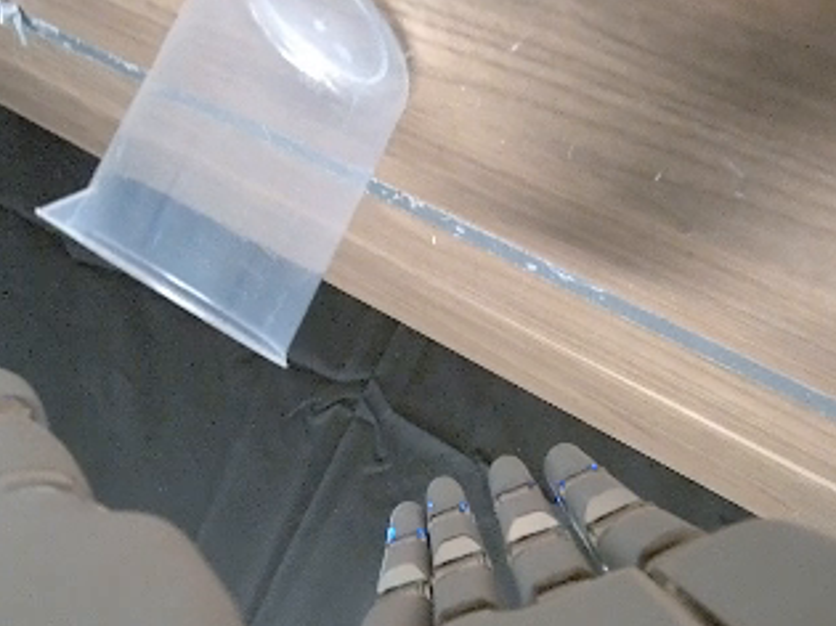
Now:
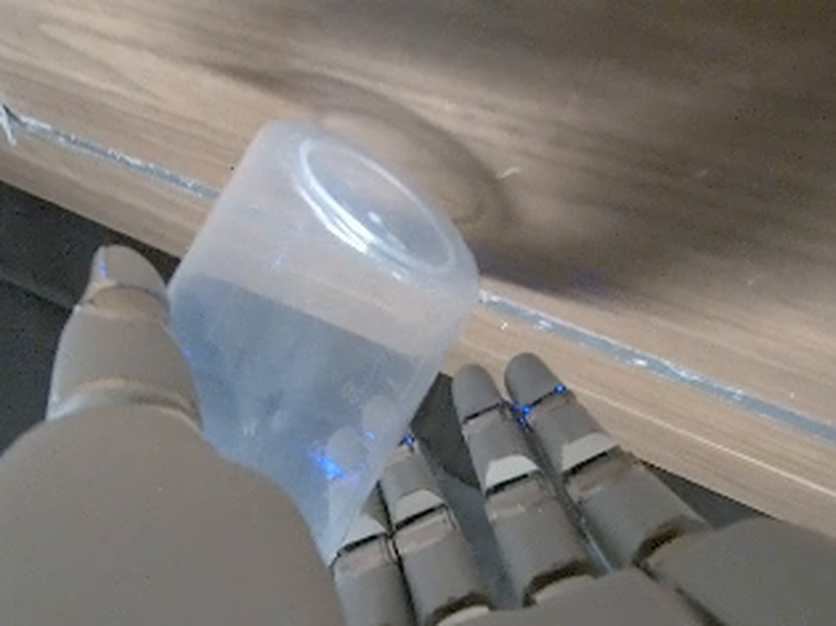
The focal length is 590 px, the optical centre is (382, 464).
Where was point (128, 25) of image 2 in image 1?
out of view
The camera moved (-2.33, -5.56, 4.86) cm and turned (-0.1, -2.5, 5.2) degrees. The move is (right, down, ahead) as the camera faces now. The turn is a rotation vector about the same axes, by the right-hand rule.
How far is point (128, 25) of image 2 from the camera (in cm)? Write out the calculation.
In image 1: out of view, so can't triangulate
Estimated depth ≈ 14.7 cm
